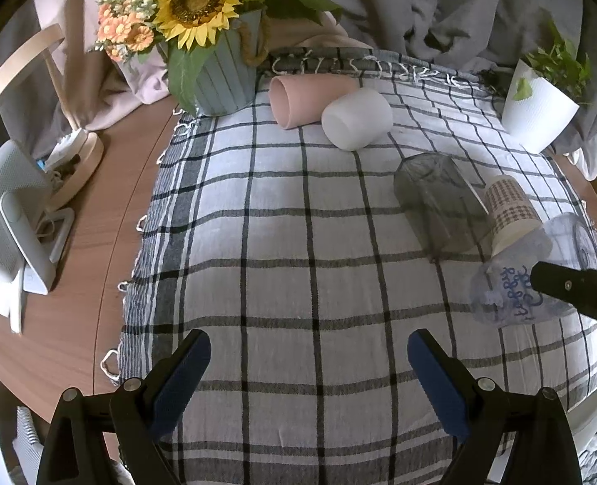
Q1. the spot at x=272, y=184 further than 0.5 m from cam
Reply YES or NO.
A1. NO

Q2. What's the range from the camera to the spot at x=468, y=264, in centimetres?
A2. approx. 21.6 cm

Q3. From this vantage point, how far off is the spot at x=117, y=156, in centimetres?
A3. approx. 34.6 cm

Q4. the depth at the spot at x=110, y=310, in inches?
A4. approx. 8.4 in

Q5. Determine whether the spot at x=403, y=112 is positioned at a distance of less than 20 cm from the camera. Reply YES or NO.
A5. NO

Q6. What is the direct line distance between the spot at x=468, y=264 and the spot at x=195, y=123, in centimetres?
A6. approx. 41.8 cm

